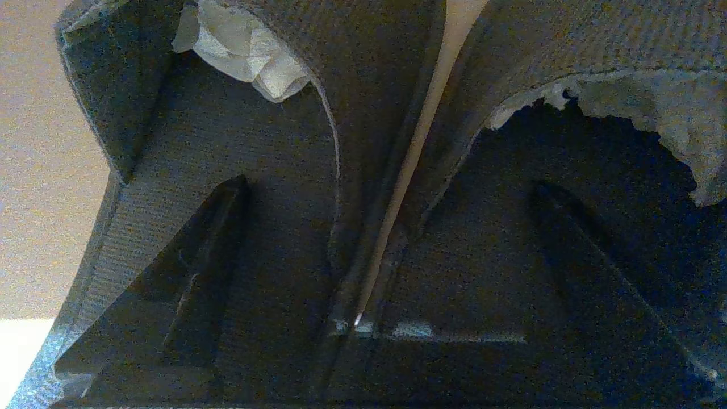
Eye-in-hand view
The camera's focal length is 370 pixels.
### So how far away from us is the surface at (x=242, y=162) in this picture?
About 0.095 m

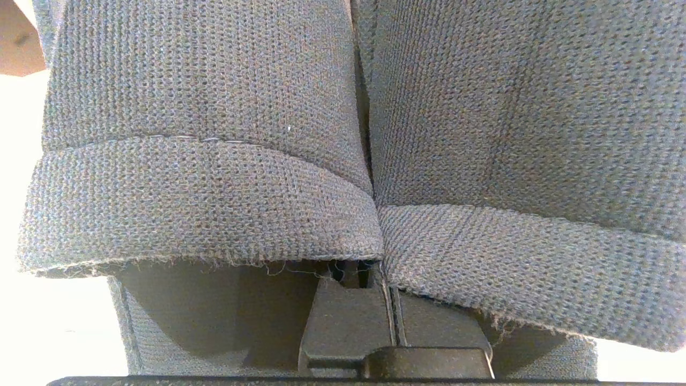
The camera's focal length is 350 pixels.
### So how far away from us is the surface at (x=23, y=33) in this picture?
About 0.887 m

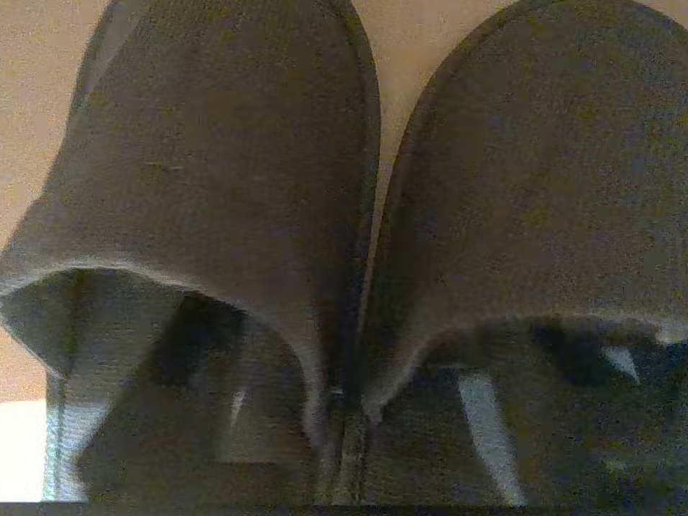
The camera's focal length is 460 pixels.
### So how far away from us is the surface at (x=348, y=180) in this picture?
About 0.126 m

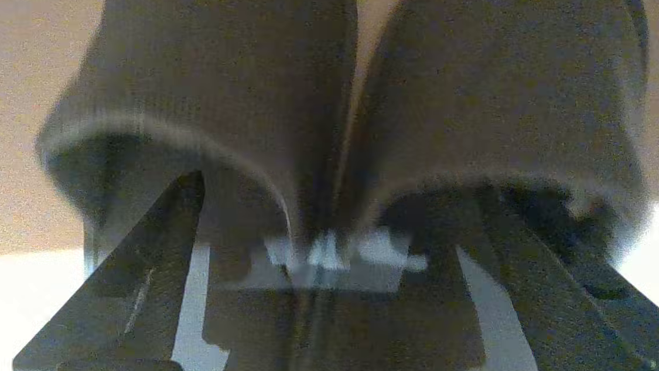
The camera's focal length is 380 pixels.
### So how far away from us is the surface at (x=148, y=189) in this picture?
About 0.129 m

